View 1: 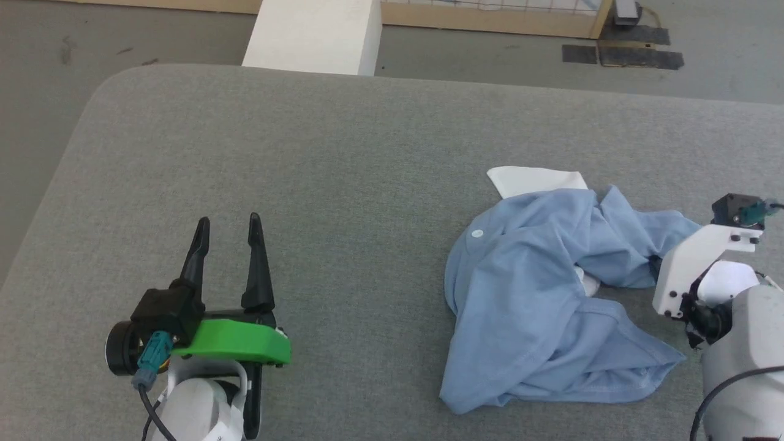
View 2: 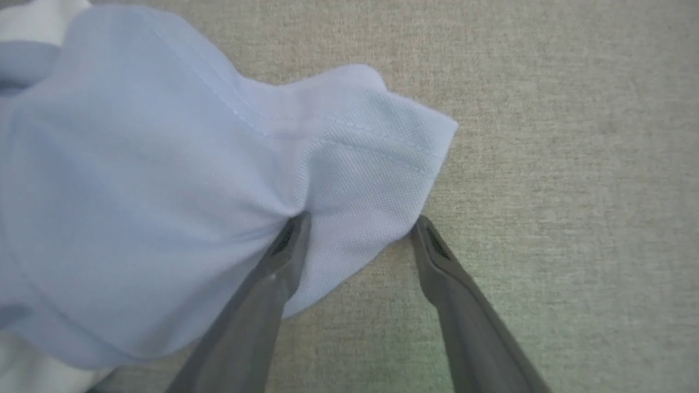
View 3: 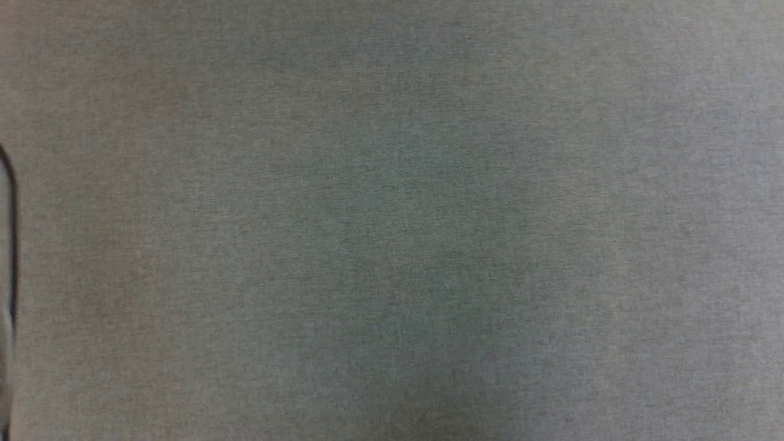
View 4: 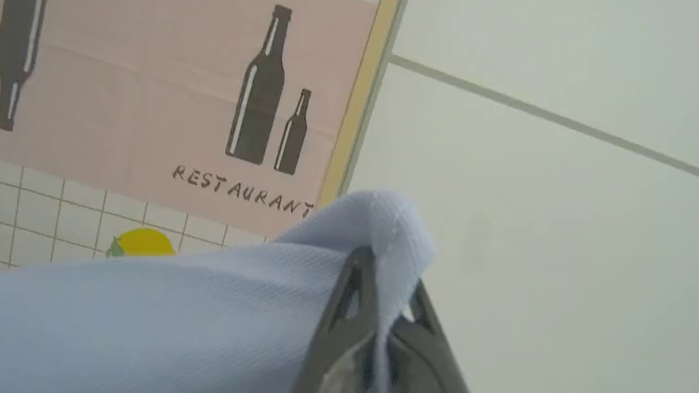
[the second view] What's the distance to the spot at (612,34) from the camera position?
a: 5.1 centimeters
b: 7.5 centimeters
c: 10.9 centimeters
c
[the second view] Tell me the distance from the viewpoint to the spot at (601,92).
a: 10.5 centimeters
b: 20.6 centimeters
a
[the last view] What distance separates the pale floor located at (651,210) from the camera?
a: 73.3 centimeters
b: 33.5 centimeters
a
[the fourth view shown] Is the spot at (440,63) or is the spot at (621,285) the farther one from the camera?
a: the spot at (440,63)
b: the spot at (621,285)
b
